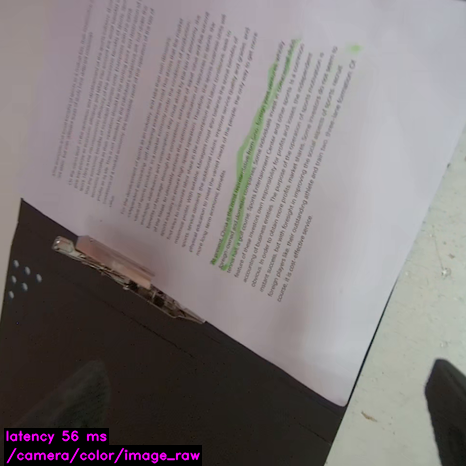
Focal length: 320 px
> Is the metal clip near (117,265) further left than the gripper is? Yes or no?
Yes.
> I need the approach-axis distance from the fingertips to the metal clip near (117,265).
0.141 m.
